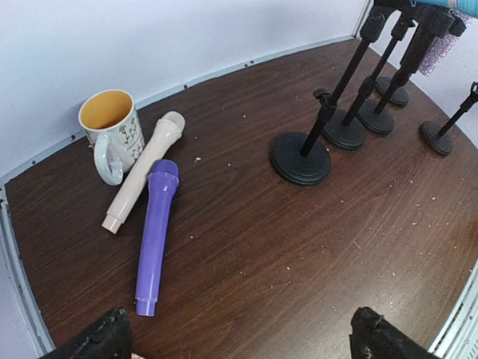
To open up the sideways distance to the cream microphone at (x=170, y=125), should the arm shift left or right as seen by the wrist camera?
right

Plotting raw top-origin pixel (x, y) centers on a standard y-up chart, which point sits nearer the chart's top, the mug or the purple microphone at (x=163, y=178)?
the purple microphone

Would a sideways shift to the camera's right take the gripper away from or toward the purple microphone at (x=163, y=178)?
away from

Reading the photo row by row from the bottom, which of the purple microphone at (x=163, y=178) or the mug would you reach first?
the purple microphone

